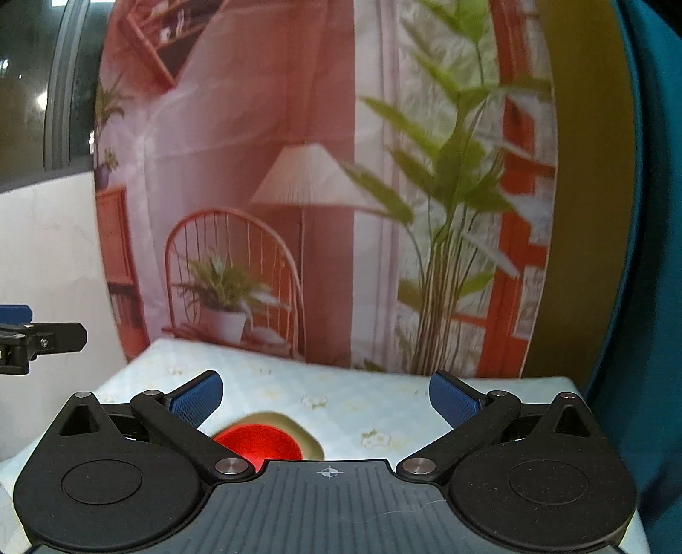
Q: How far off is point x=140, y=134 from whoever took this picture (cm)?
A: 67.8 cm
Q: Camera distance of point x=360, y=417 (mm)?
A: 505 mm
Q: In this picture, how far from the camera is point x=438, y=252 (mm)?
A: 578 mm
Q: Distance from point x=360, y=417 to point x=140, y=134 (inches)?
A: 34.6 in
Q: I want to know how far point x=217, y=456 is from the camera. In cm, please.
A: 5.9 cm
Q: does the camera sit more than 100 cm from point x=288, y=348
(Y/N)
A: N
